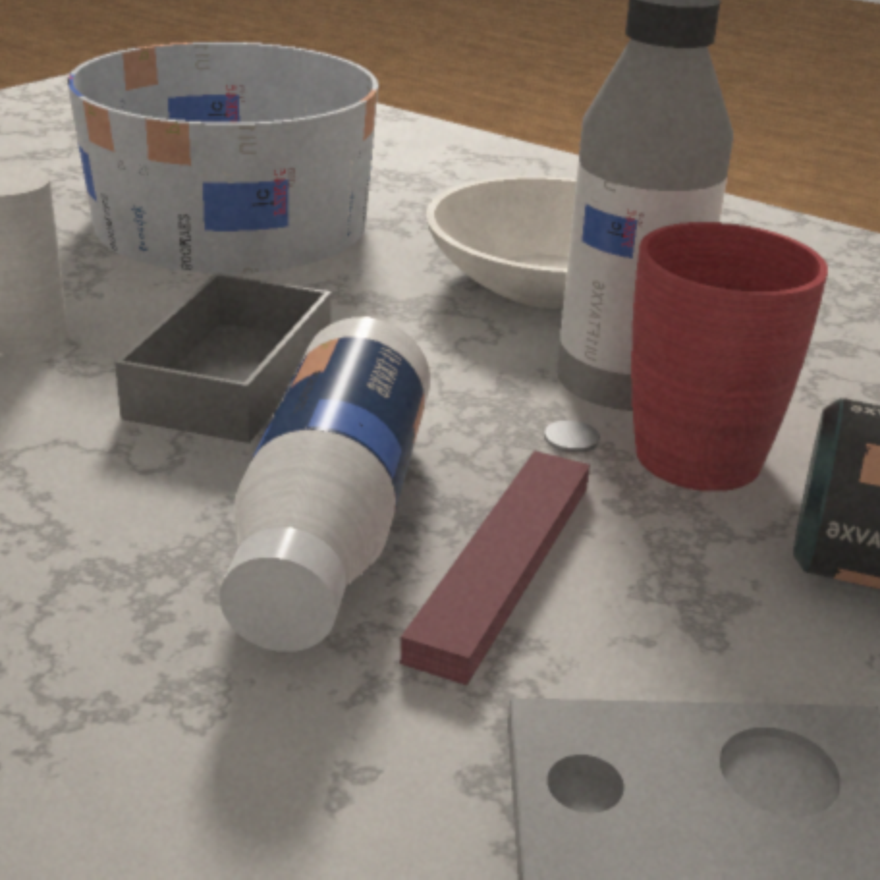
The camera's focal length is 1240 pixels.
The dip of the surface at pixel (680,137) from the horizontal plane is 65°.
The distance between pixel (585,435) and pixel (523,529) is 7.5 cm.
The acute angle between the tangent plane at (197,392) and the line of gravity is 0°.
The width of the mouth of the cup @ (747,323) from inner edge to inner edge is 5.5 cm.
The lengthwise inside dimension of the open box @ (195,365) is 7.7 cm.
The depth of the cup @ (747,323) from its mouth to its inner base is 7.2 cm.
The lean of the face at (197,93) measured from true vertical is 4°.
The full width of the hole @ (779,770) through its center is 2.8 cm.
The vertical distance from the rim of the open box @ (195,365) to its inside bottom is 2.1 cm.
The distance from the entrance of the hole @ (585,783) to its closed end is 0.6 cm.
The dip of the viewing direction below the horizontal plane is 31°.
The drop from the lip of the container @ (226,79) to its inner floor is 6.5 cm.
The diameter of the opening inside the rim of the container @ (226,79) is 13.3 cm.
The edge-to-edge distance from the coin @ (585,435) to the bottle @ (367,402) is 4.4 cm.
